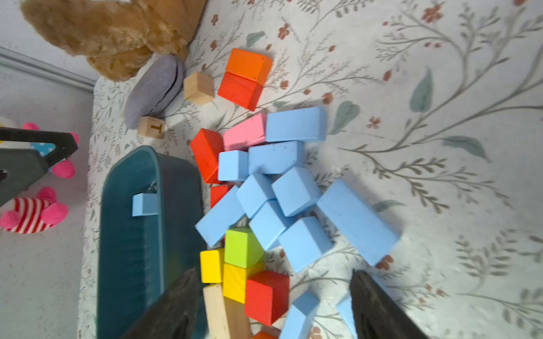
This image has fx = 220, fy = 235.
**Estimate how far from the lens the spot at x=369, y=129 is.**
0.185 metres

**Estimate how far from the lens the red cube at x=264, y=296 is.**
0.198 metres

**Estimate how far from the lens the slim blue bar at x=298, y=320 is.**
0.180 metres

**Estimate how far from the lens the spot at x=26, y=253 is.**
0.522 metres

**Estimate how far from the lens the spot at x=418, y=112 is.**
0.165 metres

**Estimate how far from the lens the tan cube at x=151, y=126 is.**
0.364 metres

